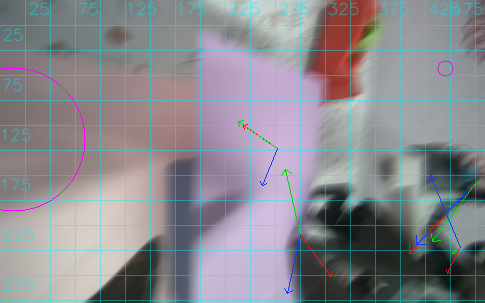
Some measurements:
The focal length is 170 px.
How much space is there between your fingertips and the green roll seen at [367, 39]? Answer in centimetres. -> 32.9 cm.
